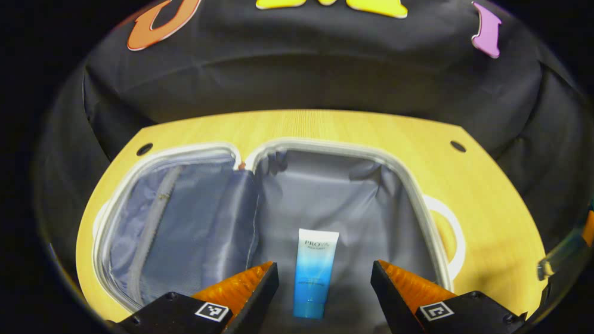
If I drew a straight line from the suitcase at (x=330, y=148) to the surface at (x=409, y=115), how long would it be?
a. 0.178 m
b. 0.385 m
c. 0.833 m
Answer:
b
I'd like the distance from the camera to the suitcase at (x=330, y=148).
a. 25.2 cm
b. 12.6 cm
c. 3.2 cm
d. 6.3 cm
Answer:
a
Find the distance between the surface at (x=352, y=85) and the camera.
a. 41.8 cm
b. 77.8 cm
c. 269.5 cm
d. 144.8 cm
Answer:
a
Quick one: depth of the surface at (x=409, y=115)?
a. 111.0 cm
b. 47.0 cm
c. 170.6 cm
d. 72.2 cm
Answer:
b
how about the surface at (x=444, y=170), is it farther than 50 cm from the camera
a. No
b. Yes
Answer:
a
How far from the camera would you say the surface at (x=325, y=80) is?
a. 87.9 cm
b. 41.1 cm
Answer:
b
